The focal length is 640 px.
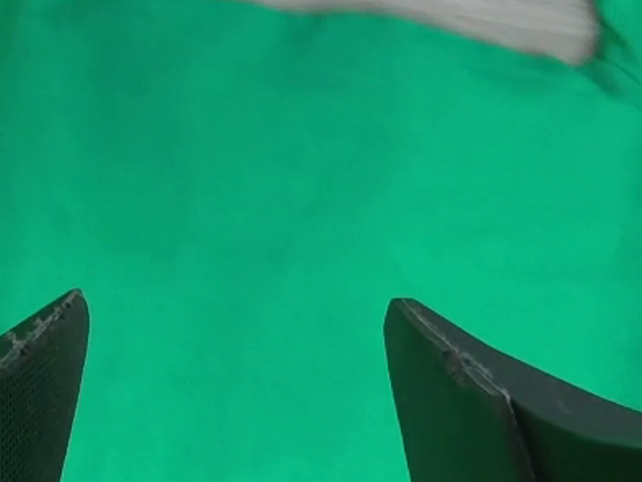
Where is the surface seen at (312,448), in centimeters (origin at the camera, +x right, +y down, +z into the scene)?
(-0.6, 11.8, 36.6)

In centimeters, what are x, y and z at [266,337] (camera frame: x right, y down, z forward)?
(-2.9, 5.1, 34.0)

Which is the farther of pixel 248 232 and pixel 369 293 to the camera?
pixel 369 293

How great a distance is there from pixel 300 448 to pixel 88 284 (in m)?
0.154

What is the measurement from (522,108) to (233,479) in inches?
10.50

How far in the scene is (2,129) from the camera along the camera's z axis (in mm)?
258

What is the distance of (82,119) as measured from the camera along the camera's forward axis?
273 mm

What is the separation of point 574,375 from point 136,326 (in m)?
0.309

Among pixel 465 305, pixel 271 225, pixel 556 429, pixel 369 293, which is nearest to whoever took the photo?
pixel 556 429

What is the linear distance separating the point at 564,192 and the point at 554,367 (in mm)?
120

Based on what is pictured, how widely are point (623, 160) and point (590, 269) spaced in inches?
2.97

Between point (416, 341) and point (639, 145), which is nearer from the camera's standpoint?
point (416, 341)

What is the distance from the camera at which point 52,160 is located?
27.1 centimetres

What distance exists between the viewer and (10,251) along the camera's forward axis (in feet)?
0.892

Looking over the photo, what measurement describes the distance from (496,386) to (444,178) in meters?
0.286

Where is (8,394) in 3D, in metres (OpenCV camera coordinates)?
(-0.047, 0.023, 0.092)

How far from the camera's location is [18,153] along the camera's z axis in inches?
10.39

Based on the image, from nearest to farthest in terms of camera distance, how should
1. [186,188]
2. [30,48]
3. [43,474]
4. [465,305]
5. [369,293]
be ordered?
[43,474] < [30,48] < [186,188] < [369,293] < [465,305]

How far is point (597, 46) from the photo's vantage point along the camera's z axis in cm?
40.1

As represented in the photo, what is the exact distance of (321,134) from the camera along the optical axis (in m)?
0.329

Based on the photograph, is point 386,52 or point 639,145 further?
point 639,145

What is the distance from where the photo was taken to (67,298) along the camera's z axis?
13.6cm

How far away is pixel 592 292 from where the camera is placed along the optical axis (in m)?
0.459
